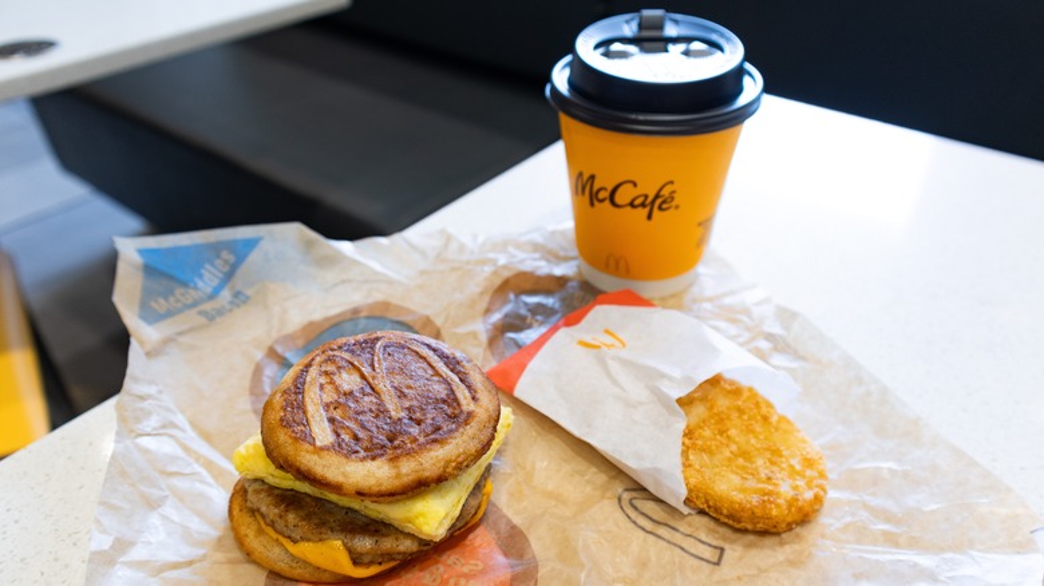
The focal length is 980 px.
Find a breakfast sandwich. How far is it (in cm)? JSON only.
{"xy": [366, 458], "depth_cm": 34.6}
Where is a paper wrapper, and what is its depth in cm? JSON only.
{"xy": [631, 381], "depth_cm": 42.2}
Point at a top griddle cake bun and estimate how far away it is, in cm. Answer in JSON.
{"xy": [379, 415], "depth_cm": 36.3}
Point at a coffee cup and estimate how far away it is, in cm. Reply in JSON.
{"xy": [651, 142], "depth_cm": 42.0}
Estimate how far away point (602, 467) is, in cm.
40.3
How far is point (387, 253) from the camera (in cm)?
49.8
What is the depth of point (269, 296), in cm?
47.0
